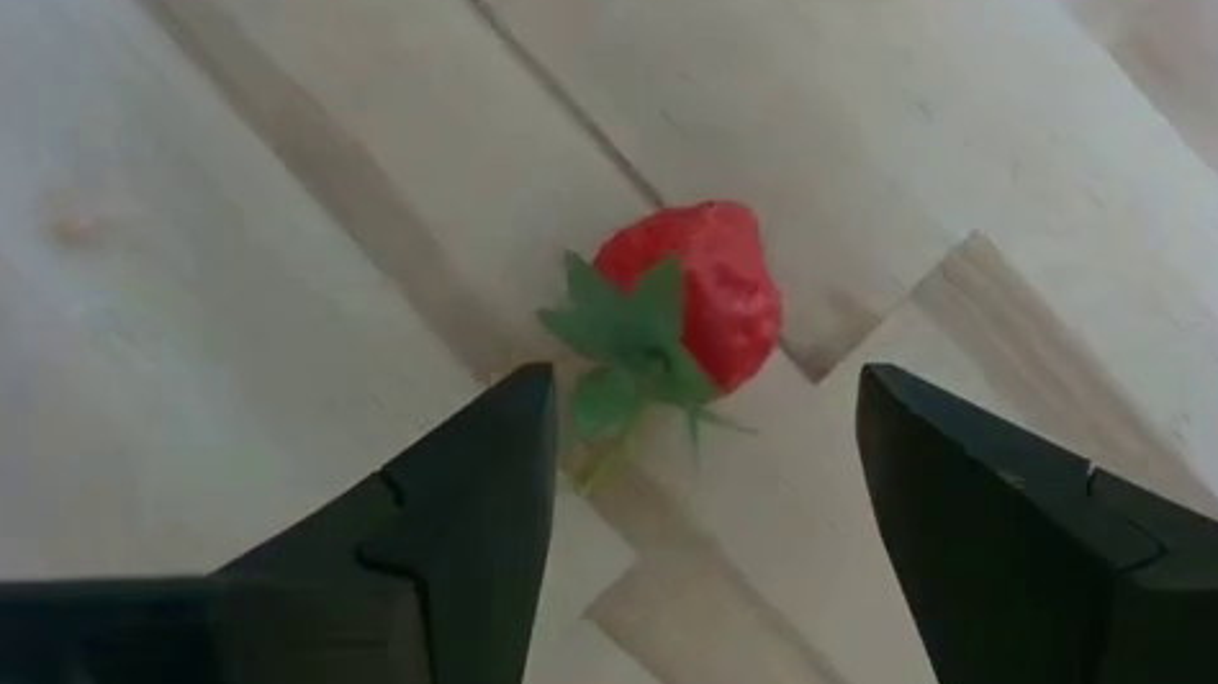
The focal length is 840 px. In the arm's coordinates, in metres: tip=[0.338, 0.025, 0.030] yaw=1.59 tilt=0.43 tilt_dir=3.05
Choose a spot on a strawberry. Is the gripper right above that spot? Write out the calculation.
Strawberry: pixel (695, 302)
Spot straight below the gripper: (713, 388)
Gap right in the picture ≈ -0.004 m
Gap up in the picture ≈ 0.013 m
Picture right, in the arm's axes = (cos(yaw), sin(yaw)) = (cos(1.59), sin(1.59)) = (-0.019, 1.000)
Picture up, in the arm's axes = (-sin(yaw), cos(yaw)) = (-1.000, -0.019)
Move = gap right × picture right + gap up × picture up = -0.004 × (-0.019, 1.000) + 0.013 × (-1.000, -0.019) = (-0.013, -0.004) m
Goal = tip + move = (0.338, 0.025) + (-0.013, -0.004) = (0.325, 0.021) m
Distance to move = √((-0.013)² + (-0.004)²) = 0.014 m
Lined up (within 0.02 m)? 0.014 < 0.02, so yes
